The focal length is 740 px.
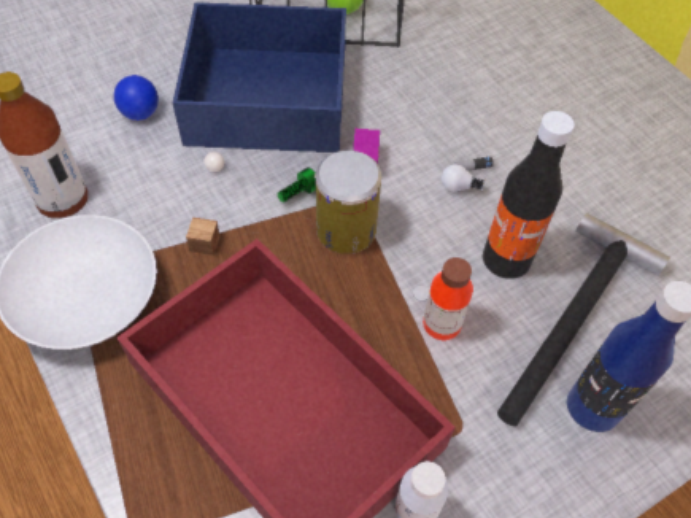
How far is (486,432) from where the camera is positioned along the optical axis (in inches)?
30.72

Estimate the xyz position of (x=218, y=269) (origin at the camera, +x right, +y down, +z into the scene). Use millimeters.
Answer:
(-140, 12, 815)

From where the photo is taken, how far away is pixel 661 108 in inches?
41.51

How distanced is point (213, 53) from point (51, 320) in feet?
1.54

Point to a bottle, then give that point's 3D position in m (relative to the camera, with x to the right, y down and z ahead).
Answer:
[38, 150], at (-0.341, -0.121, 0.827)

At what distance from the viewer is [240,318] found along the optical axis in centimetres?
84.6

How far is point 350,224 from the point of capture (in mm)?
849

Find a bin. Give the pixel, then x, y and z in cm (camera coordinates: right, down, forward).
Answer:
(286,401), at (-6.3, 15.4, 79.1)

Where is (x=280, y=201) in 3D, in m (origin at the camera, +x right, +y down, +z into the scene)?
(-0.082, -0.073, 0.937)

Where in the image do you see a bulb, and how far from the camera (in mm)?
(459, 178), 937 mm

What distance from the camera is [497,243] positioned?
2.789 ft

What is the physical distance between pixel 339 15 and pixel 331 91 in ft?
0.34

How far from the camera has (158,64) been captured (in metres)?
1.08

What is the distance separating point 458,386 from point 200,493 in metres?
0.30

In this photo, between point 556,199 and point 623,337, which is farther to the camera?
point 556,199

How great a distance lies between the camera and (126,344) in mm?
761

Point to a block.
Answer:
(202, 235)

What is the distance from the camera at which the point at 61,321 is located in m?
0.84
